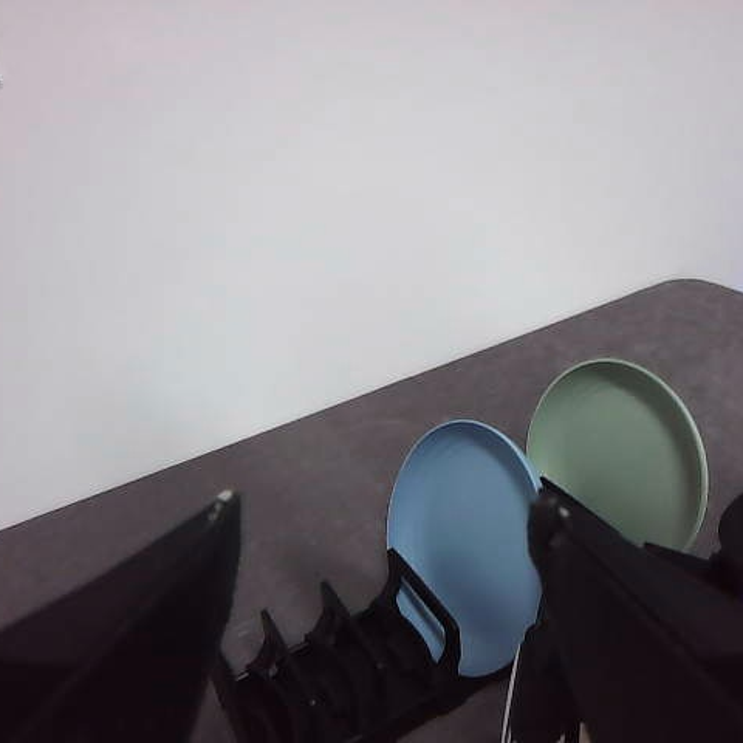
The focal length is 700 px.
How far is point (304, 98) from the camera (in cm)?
76.5
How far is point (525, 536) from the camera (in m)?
0.531
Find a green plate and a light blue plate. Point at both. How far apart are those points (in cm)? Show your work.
Green plate: pixel (613, 434), depth ≈ 63.1 cm
Light blue plate: pixel (465, 483), depth ≈ 59.5 cm
Difference in the image plane ≈ 14.2 cm
Depth difference = 63.1 - 59.5 = 3.6 cm
Distance = √(difference in the image plane² + depth difference²) = √(14.2² + 3.6²) = 14.6 cm
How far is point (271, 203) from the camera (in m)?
0.800
